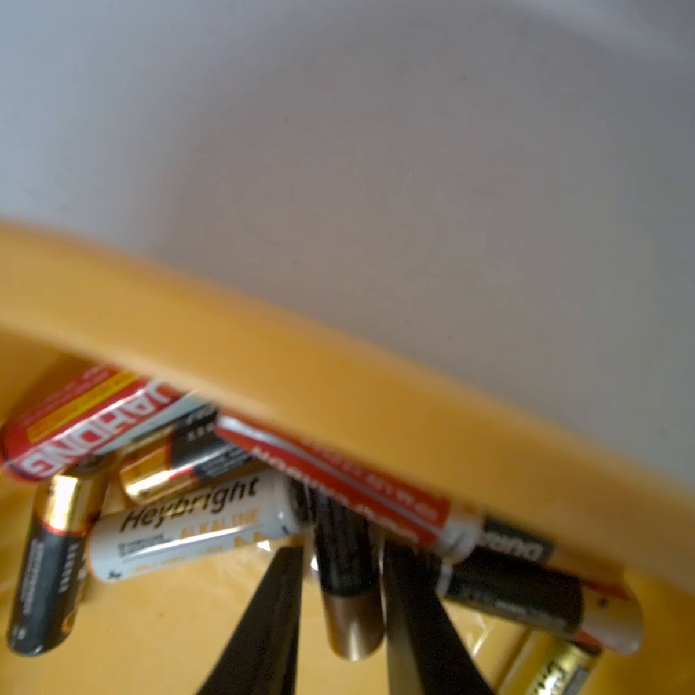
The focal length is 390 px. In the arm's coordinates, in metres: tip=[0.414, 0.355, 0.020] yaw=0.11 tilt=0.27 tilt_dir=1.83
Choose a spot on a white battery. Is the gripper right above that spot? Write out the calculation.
White battery: at (190, 529)
Where the gripper would land: (338, 567)
Offset right in the picture ≈ -0.031 m
Offset up in the picture ≈ 0.017 m
Picture right, in the arm's axes = (cos(yaw), sin(yaw)) = (cos(0.11), sin(0.11)) = (0.994, 0.110)
Picture up, in the arm's axes = (-sin(yaw), cos(yaw)) = (-0.110, 0.994)
Move = offset right · picture right + offset up · picture up = -0.031 · (0.994, 0.110) + 0.017 · (-0.110, 0.994) = (-0.033, 0.013) m
Target = tip + move = (0.414, 0.355) + (-0.033, 0.013) = (0.381, 0.368) m
Length of the move = √((-0.033)² + 0.013²) = 0.035 m
Lined up (within 0.02 m)? 0.035 ≥ 0.02, so no
